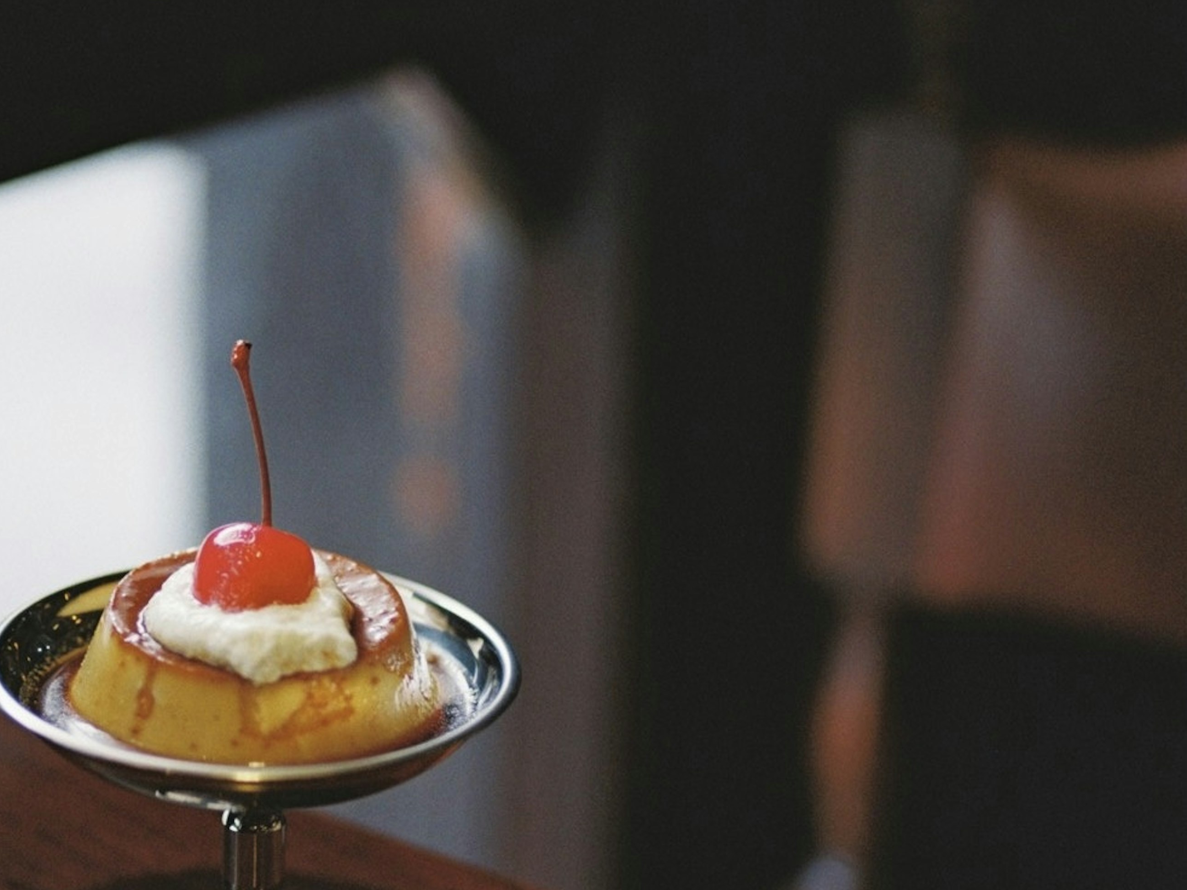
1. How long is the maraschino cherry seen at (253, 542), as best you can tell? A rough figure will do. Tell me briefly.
close to 5 centimeters
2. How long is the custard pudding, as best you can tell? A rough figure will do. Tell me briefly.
close to 7 centimeters
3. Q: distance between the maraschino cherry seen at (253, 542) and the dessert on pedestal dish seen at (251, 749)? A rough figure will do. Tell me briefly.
Around 4 centimeters.
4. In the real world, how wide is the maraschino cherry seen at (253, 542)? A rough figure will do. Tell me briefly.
The maraschino cherry seen at (253, 542): about 2 centimeters.
